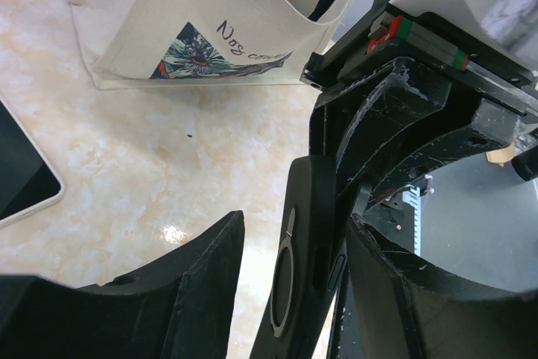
Operator: Lateral offset, tool tip to the phone in inches?
Robot: left 10 in
Operator: Determine if the end effector, advanced 2 in along its pointing direction, would still be short of the phone. (yes/no)
Robot: yes
